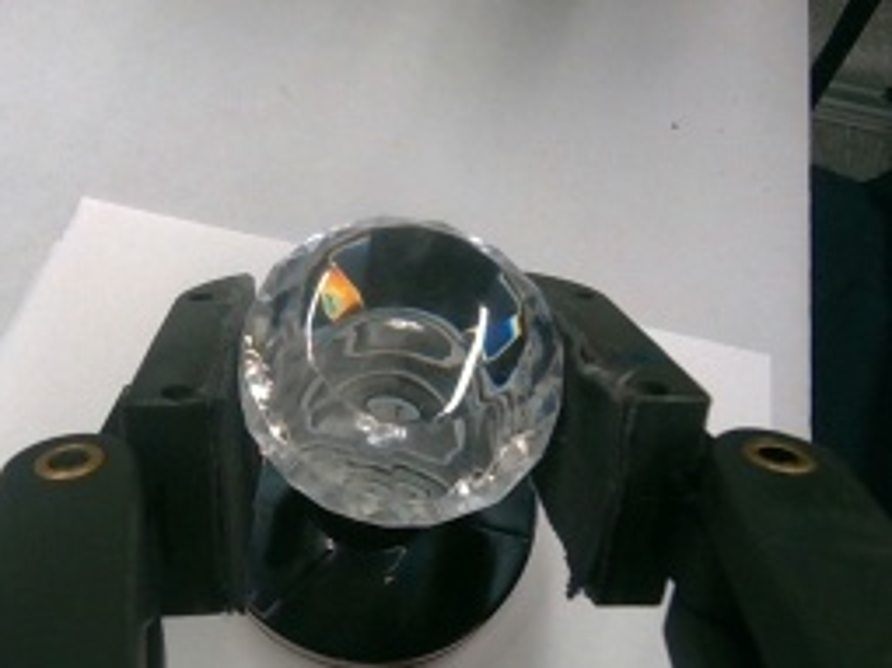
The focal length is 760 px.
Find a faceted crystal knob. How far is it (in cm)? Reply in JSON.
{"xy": [400, 372], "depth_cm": 8.0}
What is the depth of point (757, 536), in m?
0.064
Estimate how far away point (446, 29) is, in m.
0.194
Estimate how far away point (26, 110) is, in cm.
17.5
